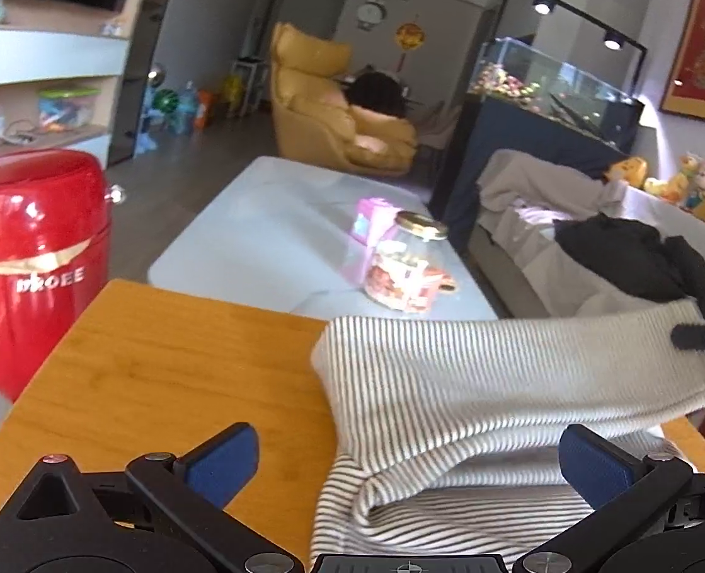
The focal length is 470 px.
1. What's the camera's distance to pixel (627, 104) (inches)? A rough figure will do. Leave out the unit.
91
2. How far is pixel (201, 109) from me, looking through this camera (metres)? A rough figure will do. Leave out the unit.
4.05
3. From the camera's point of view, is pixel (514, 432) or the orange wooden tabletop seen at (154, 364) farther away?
orange wooden tabletop seen at (154, 364)
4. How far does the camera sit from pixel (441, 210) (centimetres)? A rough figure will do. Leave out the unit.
255
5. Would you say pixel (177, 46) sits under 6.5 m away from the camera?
Yes.
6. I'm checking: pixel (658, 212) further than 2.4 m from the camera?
No.
